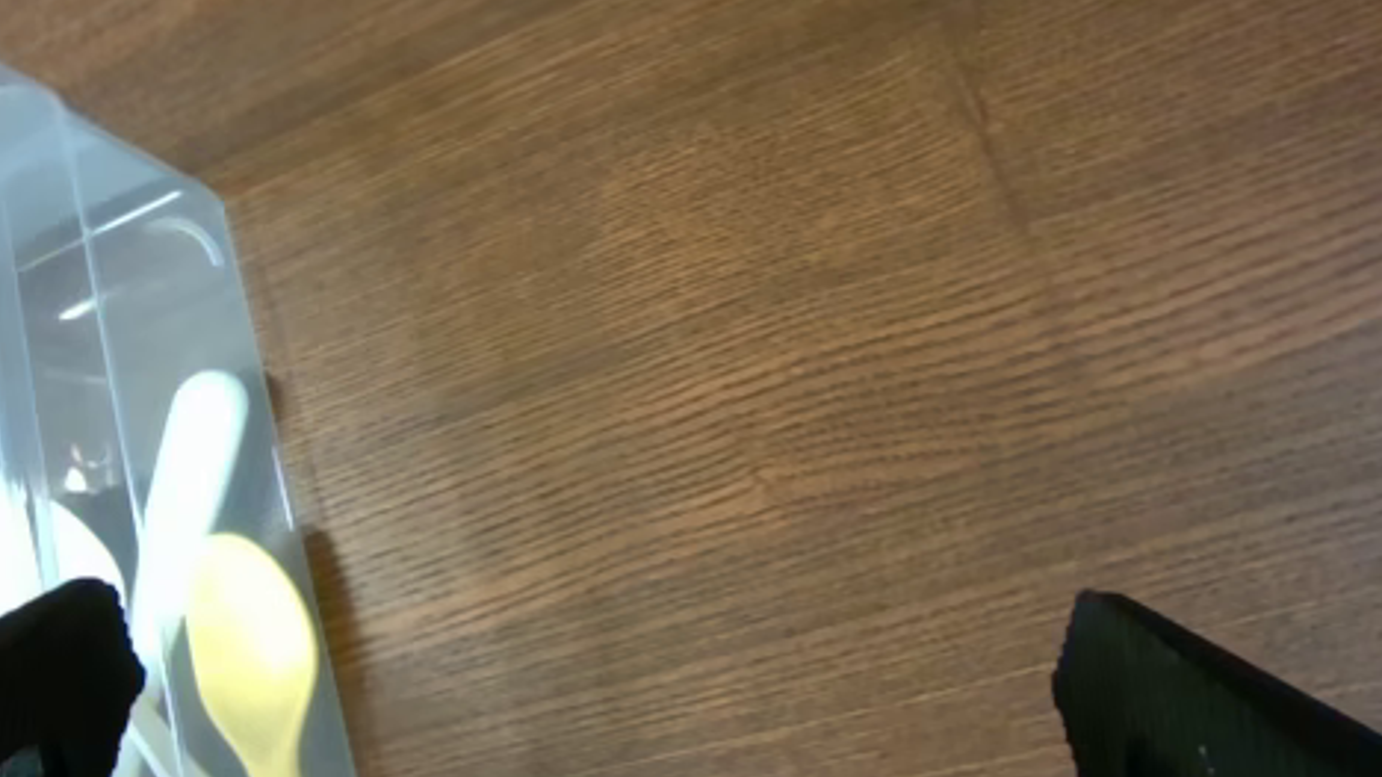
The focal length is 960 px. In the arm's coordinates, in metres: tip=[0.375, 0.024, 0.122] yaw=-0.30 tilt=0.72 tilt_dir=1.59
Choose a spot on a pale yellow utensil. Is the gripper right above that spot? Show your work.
Pale yellow utensil: at (252, 624)
Spot straight below the gripper: (749, 569)
Gap right in the picture ~ -0.121 m
Gap up in the picture ~ -0.014 m
Picture right, in the arm's axes = (cos(yaw), sin(yaw)) = (cos(-0.30), sin(-0.30)) = (0.955, -0.296)
Picture up, in the arm's axes = (-sin(yaw), cos(yaw)) = (0.296, 0.955)
Move = gap right * picture right + gap up * picture up = -0.121 * (0.955, -0.296) + (-0.014) * (0.296, 0.955) = (-0.120, 0.022) m
Goal = tip + move = (0.375, 0.024) + (-0.120, 0.022) = (0.255, 0.046) m
Length of the move = sqrt((-0.120)**2 + 0.022**2) = 0.122 m
Lined up (within 0.02 m)? 0.122 >= 0.02, so no
